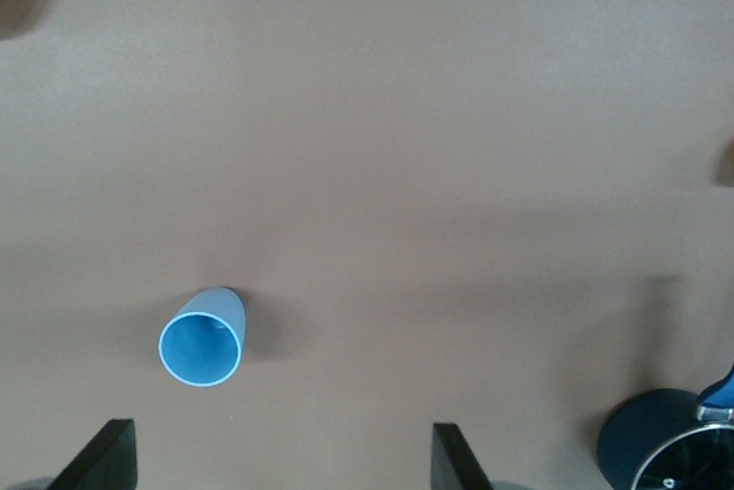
TCP approach offset of the cup at [202, 341]: 15 inches.
the cup at [202, 341] horizontal side vs hand: Left.
